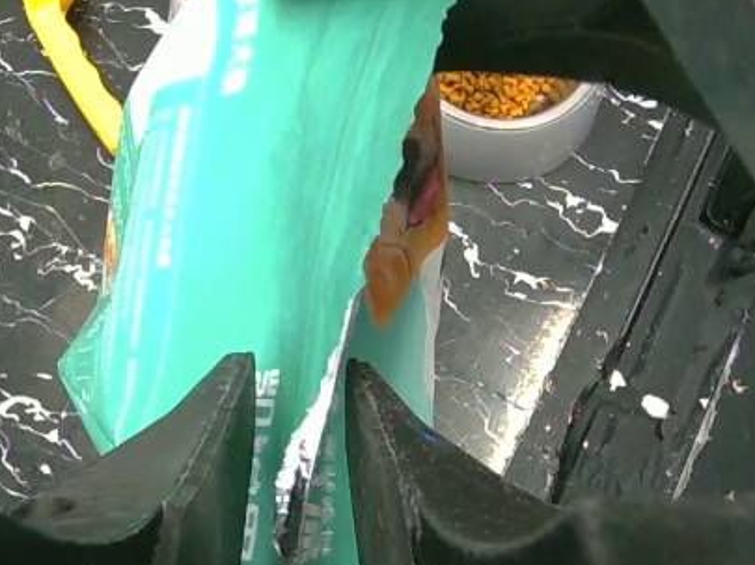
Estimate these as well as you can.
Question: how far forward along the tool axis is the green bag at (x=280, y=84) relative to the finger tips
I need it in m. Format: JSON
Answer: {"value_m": 0.068}

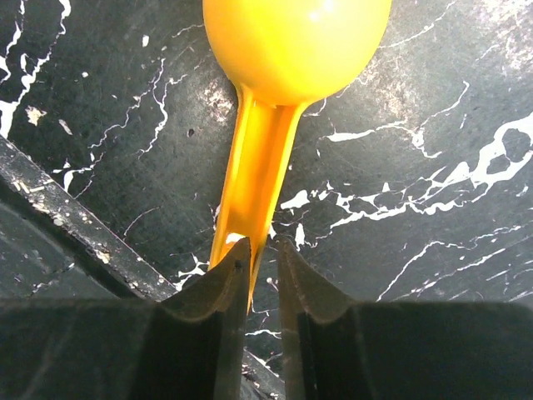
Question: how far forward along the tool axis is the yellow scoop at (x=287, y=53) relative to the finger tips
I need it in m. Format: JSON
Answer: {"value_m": 0.013}

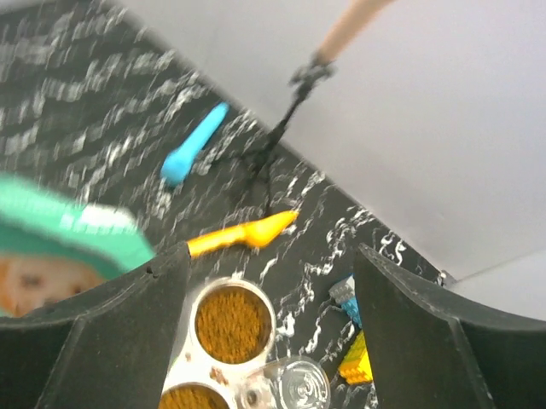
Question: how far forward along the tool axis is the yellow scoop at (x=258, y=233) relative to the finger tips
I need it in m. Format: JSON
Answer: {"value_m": 0.268}

